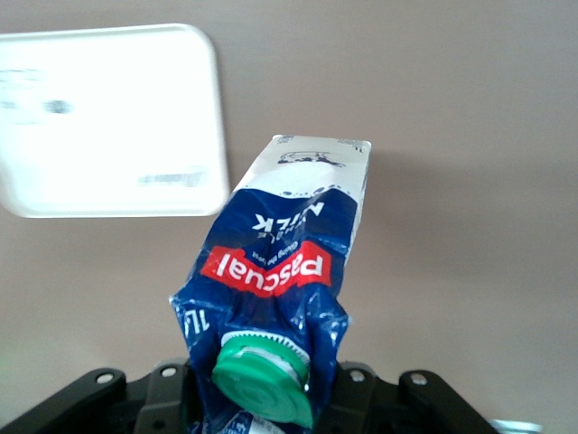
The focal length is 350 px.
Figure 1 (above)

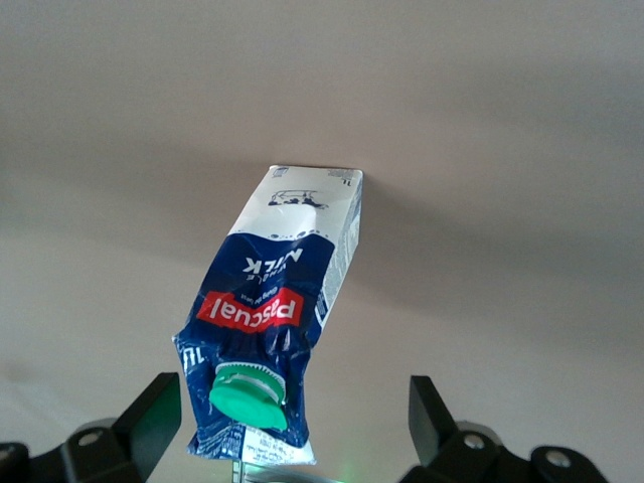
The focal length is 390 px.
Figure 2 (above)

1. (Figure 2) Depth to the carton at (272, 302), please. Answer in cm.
Depth: 17.8 cm.
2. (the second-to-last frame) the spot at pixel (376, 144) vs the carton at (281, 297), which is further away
I'd go with the spot at pixel (376, 144).
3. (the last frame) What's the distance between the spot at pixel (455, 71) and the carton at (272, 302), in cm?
Best guess: 19.0 cm.
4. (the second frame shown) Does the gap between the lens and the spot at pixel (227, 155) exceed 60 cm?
No
